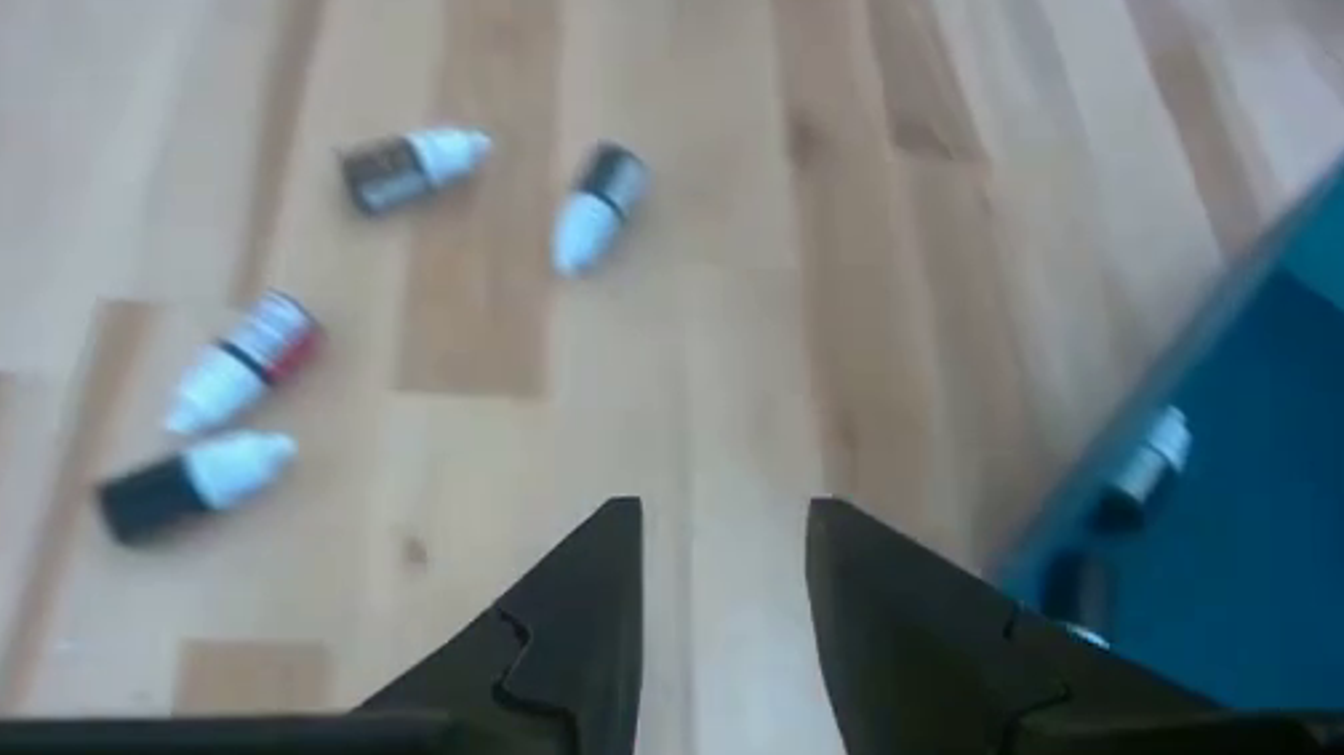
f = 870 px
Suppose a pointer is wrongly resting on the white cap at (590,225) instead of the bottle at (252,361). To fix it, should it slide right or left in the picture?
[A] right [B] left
[B]
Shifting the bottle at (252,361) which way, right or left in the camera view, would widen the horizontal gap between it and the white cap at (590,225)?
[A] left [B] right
[A]
